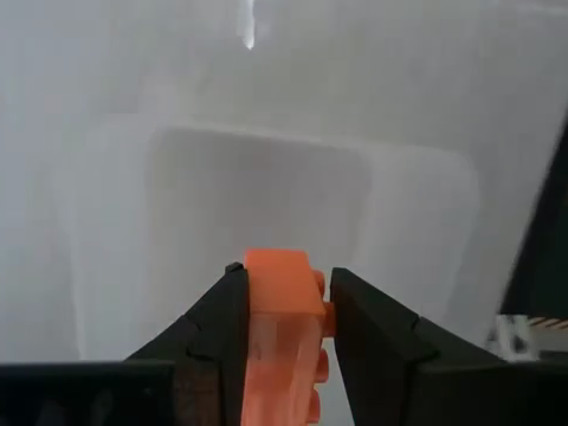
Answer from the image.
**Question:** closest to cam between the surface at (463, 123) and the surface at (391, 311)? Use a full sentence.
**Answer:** The nearer to the camera, of the surface at (463, 123) and the surface at (391, 311), is the surface at (391, 311).

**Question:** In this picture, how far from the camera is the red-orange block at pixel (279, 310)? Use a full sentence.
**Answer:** From the viewpoint of this photo, the red-orange block at pixel (279, 310) is 9.0 cm away.

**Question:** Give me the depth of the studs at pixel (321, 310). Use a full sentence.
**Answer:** The studs at pixel (321, 310) sits 9.2 cm from the camera.

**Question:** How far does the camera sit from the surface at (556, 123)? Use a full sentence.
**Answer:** The range from the camera to the surface at (556, 123) is 19.9 cm.

